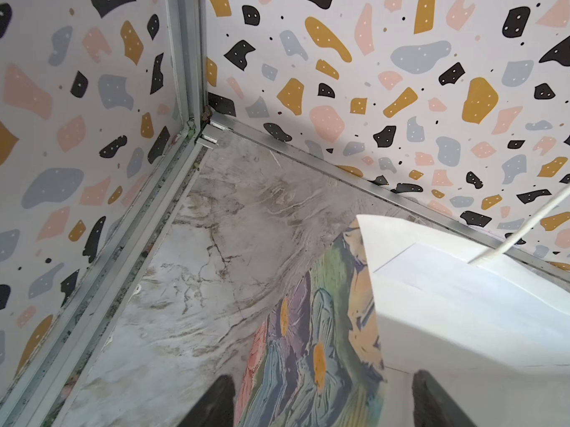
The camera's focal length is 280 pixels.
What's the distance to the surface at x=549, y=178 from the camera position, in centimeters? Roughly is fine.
39 cm.
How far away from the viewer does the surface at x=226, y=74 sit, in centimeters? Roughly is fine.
43 cm.
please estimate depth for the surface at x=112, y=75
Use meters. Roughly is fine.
0.31 m.
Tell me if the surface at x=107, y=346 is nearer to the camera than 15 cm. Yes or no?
No.
